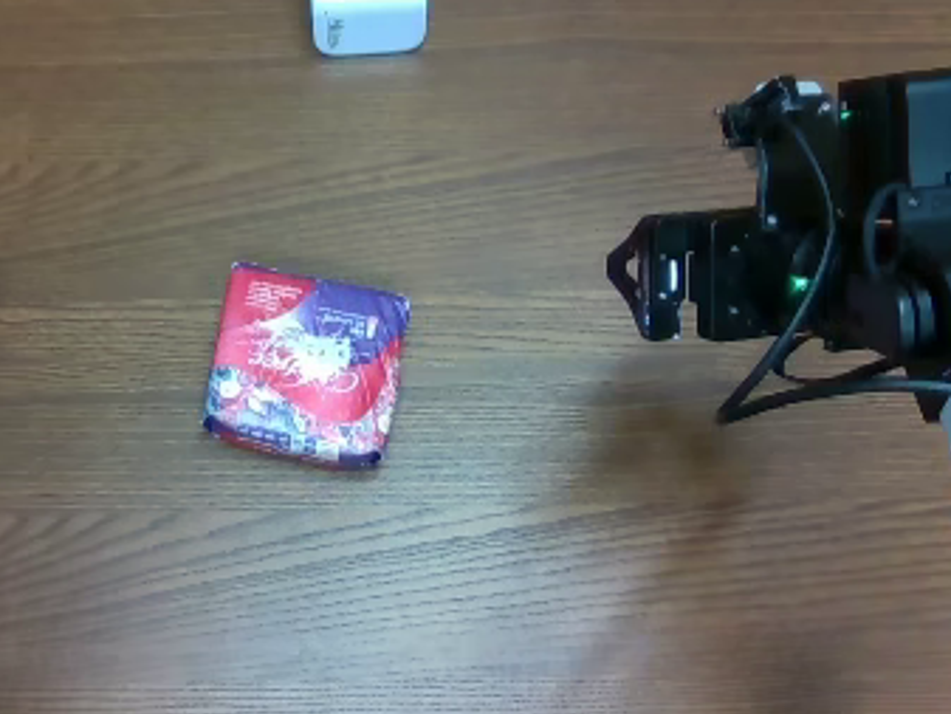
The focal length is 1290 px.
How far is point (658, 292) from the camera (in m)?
0.673
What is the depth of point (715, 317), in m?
0.661
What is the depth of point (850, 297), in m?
0.594
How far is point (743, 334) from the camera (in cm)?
66.8
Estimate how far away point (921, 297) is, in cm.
50.9
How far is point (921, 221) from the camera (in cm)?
55.0
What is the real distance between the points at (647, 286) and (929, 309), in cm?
18.1
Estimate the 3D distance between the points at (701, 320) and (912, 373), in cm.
14.6
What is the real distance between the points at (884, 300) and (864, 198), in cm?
7.8
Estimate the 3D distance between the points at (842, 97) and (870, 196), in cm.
4.7
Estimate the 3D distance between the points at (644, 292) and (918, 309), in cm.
18.2
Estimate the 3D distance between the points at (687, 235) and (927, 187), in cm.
14.2
